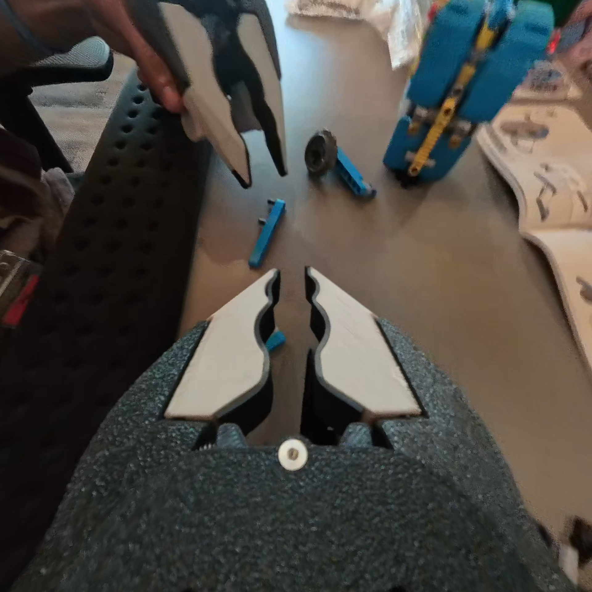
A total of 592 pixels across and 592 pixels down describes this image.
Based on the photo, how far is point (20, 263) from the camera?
22.1 centimetres

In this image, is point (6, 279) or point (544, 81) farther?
point (544, 81)

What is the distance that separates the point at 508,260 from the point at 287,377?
0.711ft

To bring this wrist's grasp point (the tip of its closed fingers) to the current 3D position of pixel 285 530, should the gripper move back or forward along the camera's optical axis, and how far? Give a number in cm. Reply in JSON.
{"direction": "back", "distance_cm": 11.1}

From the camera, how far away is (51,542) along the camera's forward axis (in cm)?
4.3

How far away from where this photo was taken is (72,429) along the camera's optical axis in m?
0.142

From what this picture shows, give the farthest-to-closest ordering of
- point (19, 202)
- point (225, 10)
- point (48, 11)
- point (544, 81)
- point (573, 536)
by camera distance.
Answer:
point (544, 81) > point (19, 202) > point (48, 11) > point (225, 10) > point (573, 536)

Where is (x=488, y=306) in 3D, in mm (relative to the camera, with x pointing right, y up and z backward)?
(156, -8, -201)

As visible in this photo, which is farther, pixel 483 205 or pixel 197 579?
pixel 483 205

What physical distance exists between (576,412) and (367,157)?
271mm

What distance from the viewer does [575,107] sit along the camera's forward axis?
30.4cm

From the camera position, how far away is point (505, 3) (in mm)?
140

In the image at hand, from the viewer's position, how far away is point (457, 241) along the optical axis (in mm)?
224

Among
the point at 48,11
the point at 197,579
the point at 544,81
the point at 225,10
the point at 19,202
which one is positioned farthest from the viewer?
the point at 544,81

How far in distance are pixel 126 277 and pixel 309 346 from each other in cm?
14.1

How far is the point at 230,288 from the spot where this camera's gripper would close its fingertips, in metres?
0.071

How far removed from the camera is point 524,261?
0.218 m

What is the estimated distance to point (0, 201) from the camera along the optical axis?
0.806ft

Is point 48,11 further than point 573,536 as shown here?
Yes

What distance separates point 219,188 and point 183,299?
11.6 cm

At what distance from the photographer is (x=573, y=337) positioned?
0.631ft

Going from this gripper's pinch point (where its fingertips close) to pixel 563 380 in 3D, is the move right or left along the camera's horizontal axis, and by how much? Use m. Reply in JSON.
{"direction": "right", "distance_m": 0.194}

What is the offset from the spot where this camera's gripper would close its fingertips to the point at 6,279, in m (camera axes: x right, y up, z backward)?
(-0.239, -0.002, -0.053)

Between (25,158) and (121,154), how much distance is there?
17.9 centimetres

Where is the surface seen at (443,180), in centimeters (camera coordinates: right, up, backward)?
(15.0, 11.8, -25.2)

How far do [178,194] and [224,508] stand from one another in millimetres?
225

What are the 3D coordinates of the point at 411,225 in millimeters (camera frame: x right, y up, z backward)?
(107, 65, -230)
